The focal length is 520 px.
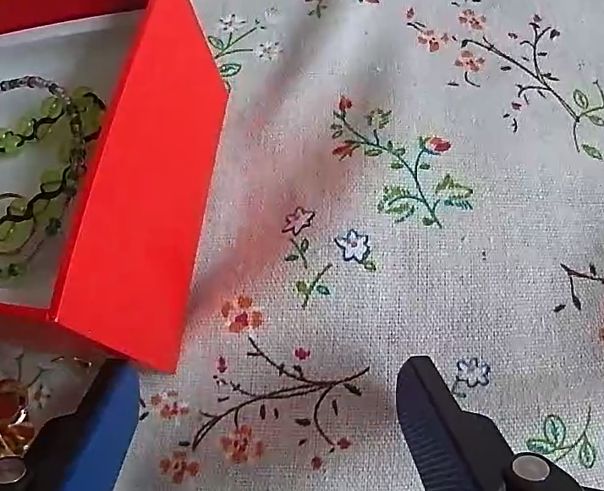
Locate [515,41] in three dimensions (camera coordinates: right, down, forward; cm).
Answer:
(7.8, -7.2, 16.7)

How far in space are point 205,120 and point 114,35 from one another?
0.036 meters

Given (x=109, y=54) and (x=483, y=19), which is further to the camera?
(x=483, y=19)

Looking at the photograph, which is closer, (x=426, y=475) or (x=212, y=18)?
(x=426, y=475)

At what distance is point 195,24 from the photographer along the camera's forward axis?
0.132m

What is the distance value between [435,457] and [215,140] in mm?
109

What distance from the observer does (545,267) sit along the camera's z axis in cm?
13.7

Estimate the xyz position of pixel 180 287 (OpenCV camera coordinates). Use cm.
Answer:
(-3.3, 1.1, 13.8)

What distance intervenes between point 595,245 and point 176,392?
5.00 inches

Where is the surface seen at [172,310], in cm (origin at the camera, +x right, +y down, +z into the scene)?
(-3.4, 1.7, 13.4)

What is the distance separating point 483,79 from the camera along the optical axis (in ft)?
0.532

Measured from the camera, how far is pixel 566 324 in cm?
13.0

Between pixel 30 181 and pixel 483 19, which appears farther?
pixel 483 19

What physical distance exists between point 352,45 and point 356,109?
0.028 m

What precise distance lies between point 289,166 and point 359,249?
3.4cm

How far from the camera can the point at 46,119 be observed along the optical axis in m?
0.125

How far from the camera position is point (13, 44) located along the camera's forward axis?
135 mm

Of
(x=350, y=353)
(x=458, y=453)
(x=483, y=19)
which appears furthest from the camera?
(x=483, y=19)

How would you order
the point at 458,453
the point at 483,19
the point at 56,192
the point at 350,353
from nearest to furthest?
the point at 458,453, the point at 56,192, the point at 350,353, the point at 483,19

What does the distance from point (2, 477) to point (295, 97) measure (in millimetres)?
138

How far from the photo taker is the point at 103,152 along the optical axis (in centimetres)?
9.3

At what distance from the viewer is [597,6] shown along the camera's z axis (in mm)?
168

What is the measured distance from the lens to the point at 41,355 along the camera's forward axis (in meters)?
0.142
